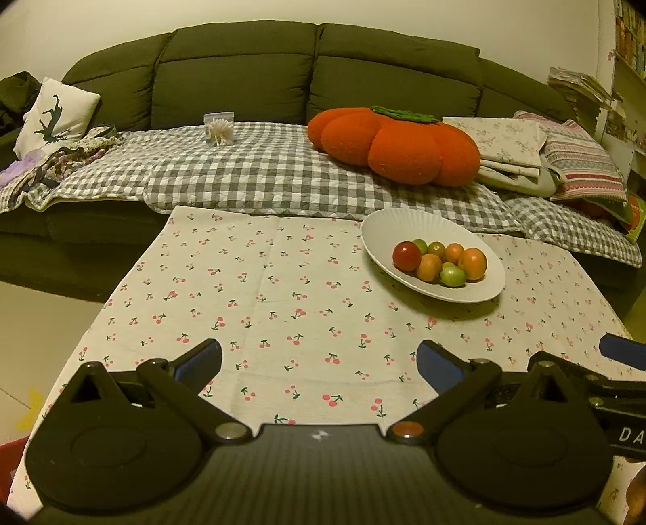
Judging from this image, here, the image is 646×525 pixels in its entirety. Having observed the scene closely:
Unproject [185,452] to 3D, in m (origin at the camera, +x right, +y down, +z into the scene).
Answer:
(-0.027, 0.037, 0.049)

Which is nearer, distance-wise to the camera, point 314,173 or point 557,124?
point 314,173

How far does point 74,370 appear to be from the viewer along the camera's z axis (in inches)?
8.64

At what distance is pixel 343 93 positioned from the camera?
858 mm

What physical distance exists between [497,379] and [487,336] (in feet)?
0.907

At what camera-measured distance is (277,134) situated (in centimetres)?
74.0

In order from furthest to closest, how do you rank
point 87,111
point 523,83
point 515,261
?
1. point 523,83
2. point 87,111
3. point 515,261

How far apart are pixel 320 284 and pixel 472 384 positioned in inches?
11.66

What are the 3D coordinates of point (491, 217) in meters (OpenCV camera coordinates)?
(0.332, -0.103, 0.505)

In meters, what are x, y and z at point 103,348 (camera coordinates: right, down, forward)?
(-0.228, 0.081, 0.249)

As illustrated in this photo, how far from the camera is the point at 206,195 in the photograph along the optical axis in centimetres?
47.4

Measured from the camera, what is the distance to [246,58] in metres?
0.805

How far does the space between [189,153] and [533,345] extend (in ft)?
2.210

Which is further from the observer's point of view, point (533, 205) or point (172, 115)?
point (172, 115)

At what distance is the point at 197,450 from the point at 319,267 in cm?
34.4

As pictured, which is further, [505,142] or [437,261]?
[505,142]

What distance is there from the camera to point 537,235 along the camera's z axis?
1.665ft

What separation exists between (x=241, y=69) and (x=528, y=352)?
106.4 centimetres

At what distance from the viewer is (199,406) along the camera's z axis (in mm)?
68

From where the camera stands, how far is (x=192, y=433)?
2.18 inches

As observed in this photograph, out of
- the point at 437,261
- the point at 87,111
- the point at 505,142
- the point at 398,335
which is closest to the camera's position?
the point at 398,335

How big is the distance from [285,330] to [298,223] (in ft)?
0.718

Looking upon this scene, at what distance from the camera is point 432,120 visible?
533 millimetres
